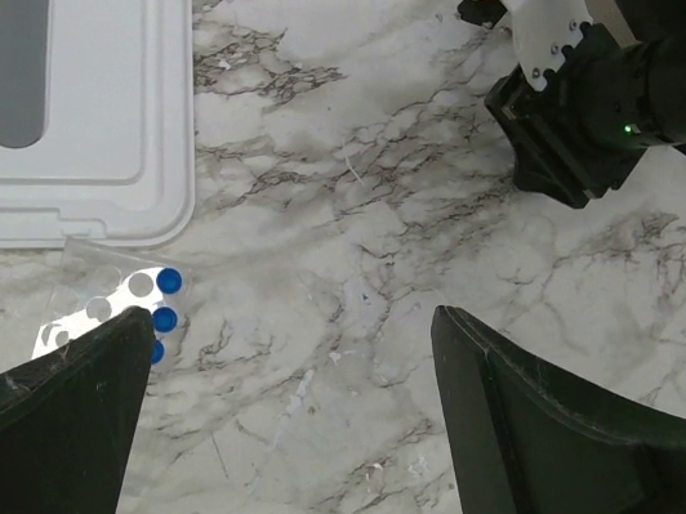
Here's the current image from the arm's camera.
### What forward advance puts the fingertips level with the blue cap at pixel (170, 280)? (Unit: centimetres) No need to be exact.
9 centimetres.

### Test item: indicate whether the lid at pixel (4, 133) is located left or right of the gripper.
Left.

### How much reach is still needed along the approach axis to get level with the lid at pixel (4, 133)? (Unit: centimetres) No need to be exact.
19 centimetres.

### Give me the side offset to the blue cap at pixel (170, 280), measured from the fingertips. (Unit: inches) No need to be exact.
3 inches left.

